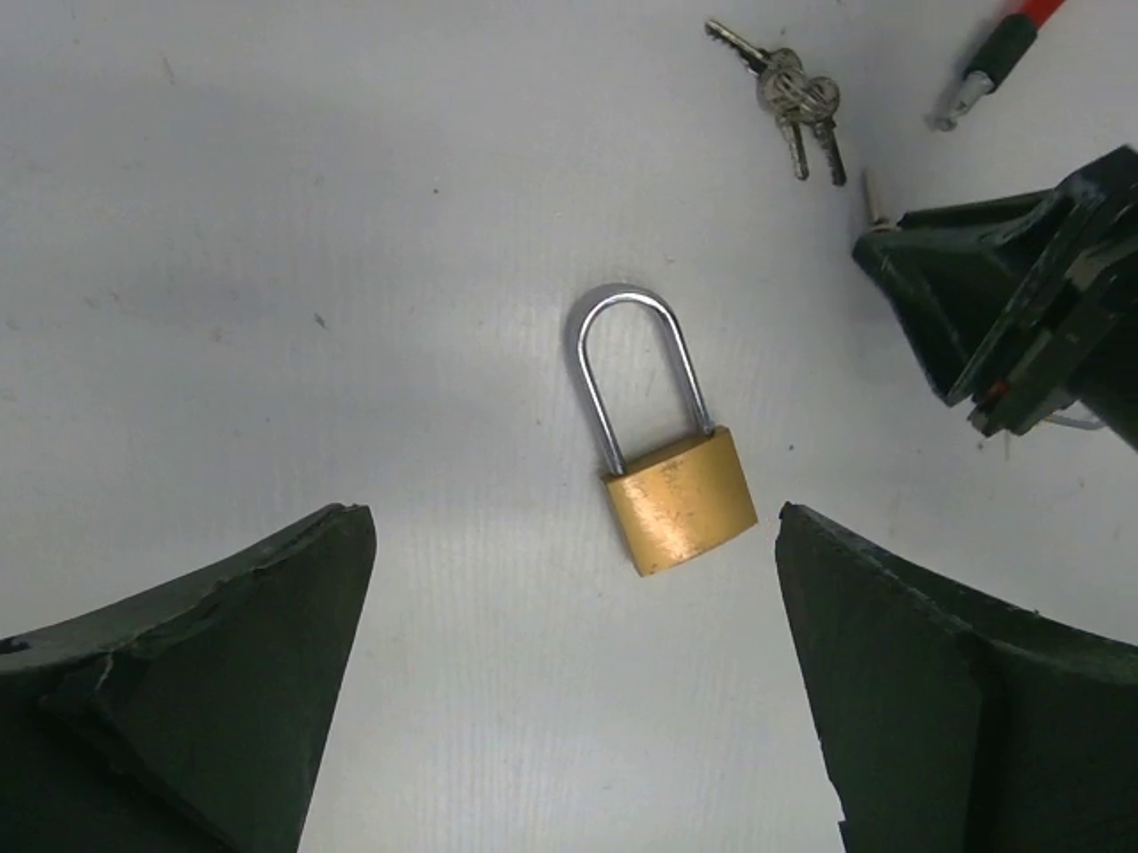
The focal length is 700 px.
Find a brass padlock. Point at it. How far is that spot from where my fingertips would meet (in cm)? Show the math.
Where the fingertips would meet: at (570, 518), depth ≈ 14.9 cm
Brass padlock: at (681, 498), depth ≈ 28.3 cm
Forward = object depth - fingertip depth = 28.3 - 14.9 = 13.4 cm
Right of the fingertips ≈ 4.5 cm
Down from the fingertips ≈ 0.8 cm
Total distance = sqrt(forward^2 + right^2 + down^2) = sqrt(13.4^2 + 4.5^2 + 0.8^2) = 14.2 cm
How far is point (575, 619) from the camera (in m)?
0.301
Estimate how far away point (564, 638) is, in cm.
30.1
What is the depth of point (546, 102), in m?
0.253
